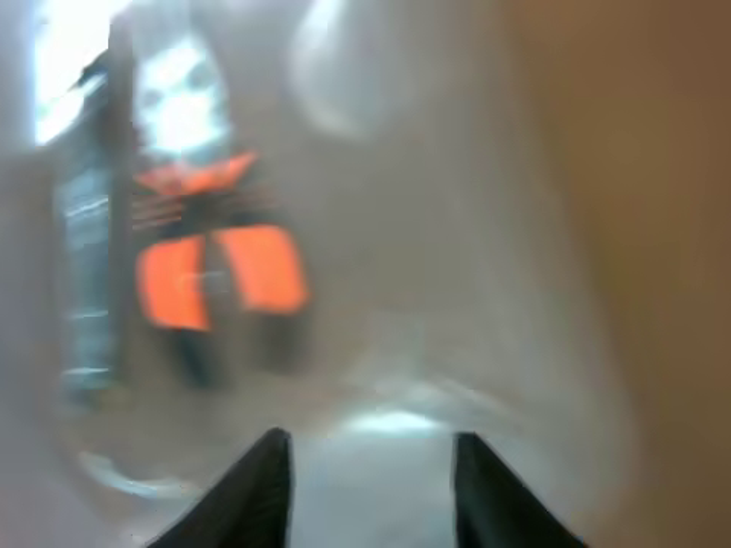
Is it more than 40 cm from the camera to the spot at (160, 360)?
No
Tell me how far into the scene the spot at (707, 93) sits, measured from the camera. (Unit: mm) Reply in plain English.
The spot at (707, 93) is at a depth of 259 mm.
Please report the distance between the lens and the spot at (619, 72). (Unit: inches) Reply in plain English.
The spot at (619, 72) sits 9.6 in from the camera.
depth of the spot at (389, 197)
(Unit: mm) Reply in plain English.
In this image, the depth of the spot at (389, 197) is roughly 219 mm.
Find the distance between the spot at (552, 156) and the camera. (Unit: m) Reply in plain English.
The range from the camera to the spot at (552, 156) is 0.238 m.
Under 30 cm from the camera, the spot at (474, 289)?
Yes
